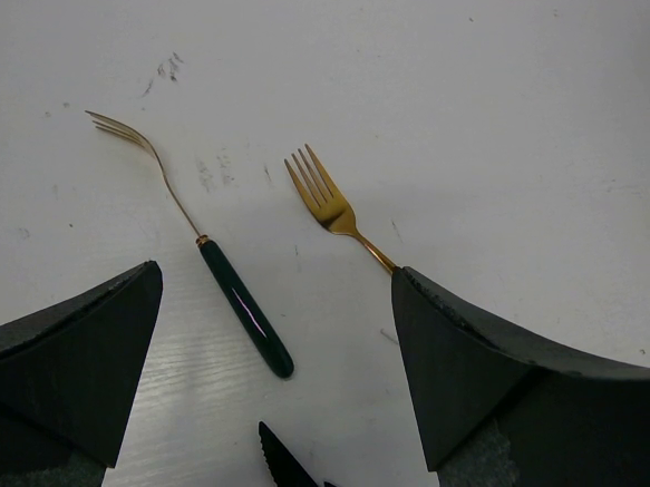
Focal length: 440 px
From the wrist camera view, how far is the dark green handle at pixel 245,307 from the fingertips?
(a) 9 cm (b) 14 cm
a
